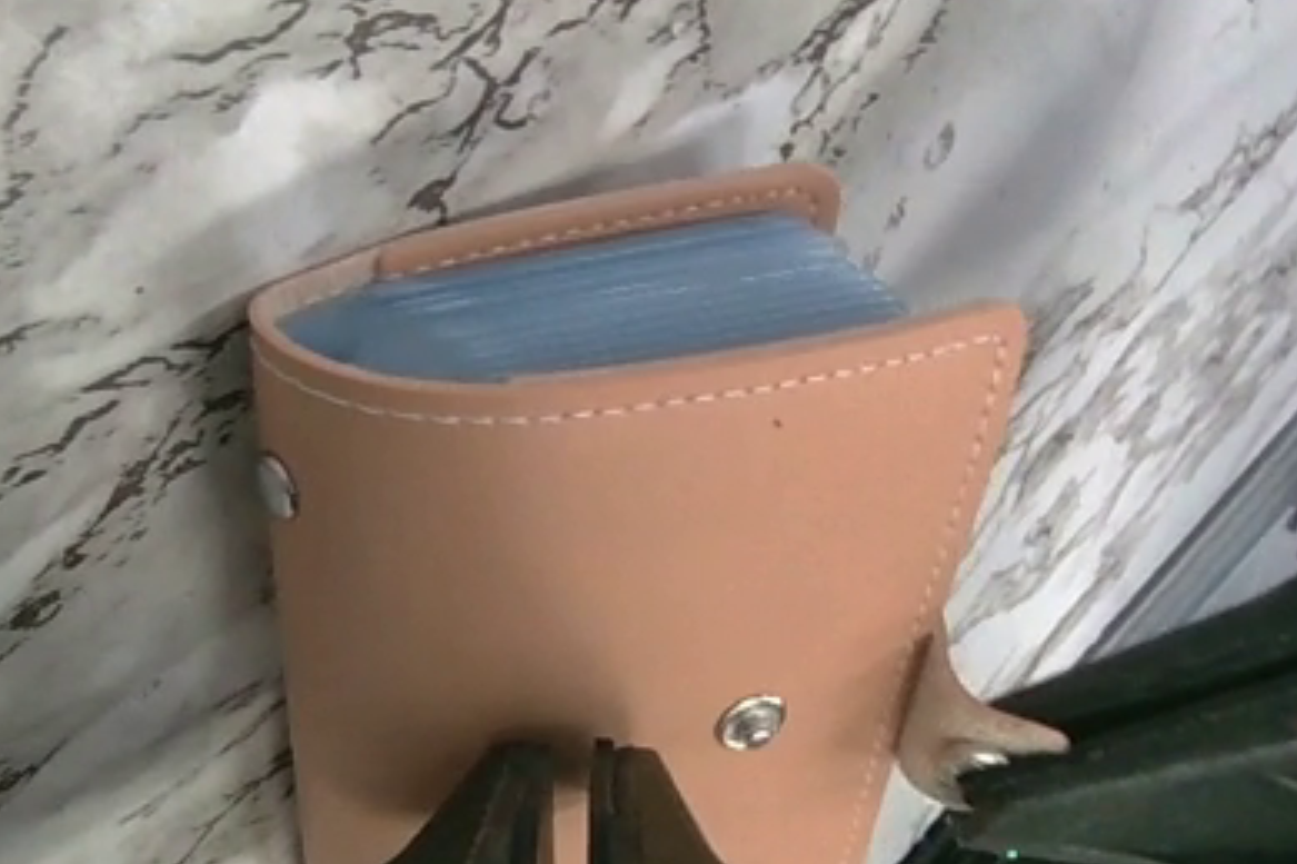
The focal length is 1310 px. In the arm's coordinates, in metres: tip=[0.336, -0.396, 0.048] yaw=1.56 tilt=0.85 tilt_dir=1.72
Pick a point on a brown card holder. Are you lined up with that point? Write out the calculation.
Brown card holder: at (565, 558)
Where the gripper would land if lowered vertically: (572, 772)
Gap right in the image ≈ 0.000 m
Gap up in the image ≈ 0.034 m
Image right, in the arm's axes = (cos(yaw), sin(yaw)) = (cos(1.56), sin(1.56)) = (0.011, 1.000)
Image up, in the arm's axes = (-sin(yaw), cos(yaw)) = (-1.000, 0.011)
Move = gap right × image right + gap up × image up = 0.000 × (0.011, 1.000) + 0.034 × (-1.000, 0.011) = (-0.034, 0.000) m
Target = tip + move = (0.336, -0.396) + (-0.034, 0.000) = (0.302, -0.396) m
Length of the move = √((-0.034)² + 0.000²) = 0.034 m
Lined up (within 0.02 m)? 0.034 ≥ 0.02, so no
